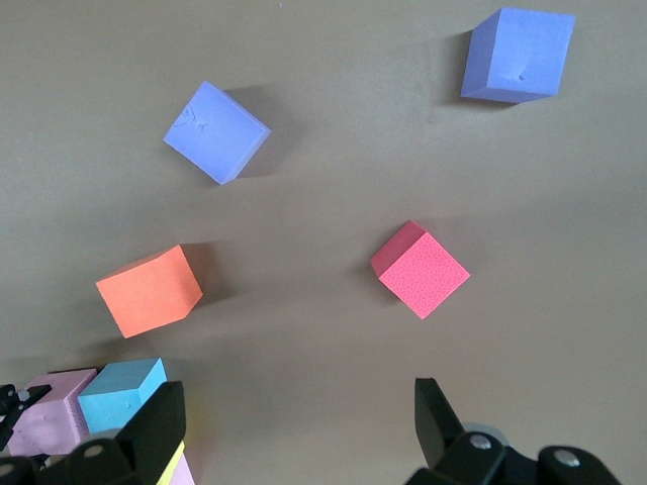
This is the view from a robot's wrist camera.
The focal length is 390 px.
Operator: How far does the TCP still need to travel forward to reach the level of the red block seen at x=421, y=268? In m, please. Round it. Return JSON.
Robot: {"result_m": 0.19}
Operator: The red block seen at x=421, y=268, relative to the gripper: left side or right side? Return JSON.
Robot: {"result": "right"}
